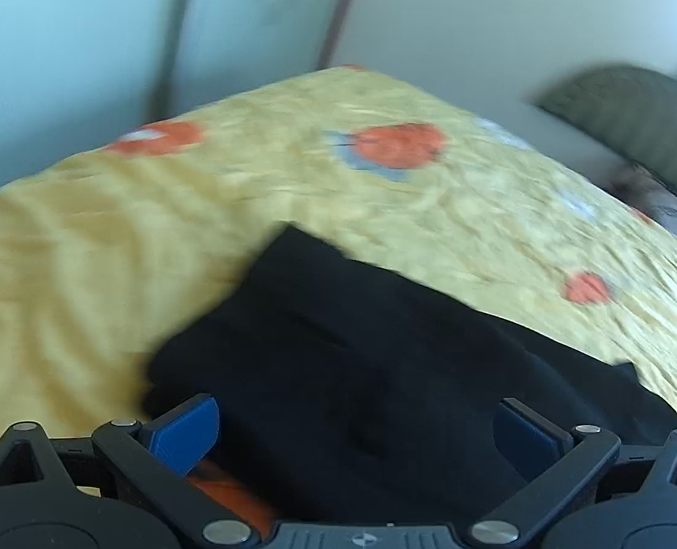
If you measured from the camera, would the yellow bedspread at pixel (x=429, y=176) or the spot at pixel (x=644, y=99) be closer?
the yellow bedspread at pixel (x=429, y=176)
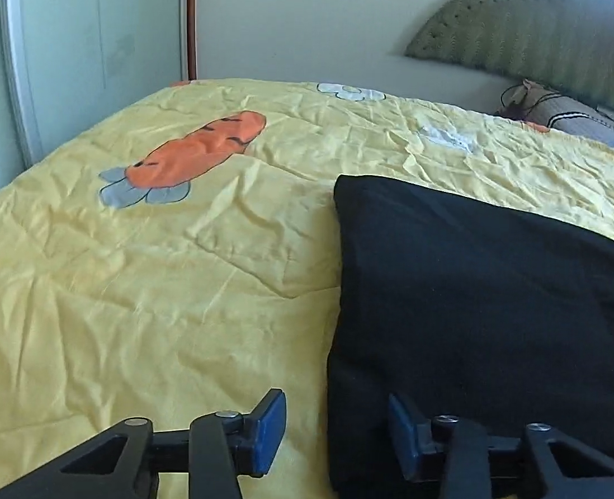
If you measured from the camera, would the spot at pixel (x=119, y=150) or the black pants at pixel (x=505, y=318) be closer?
the black pants at pixel (x=505, y=318)
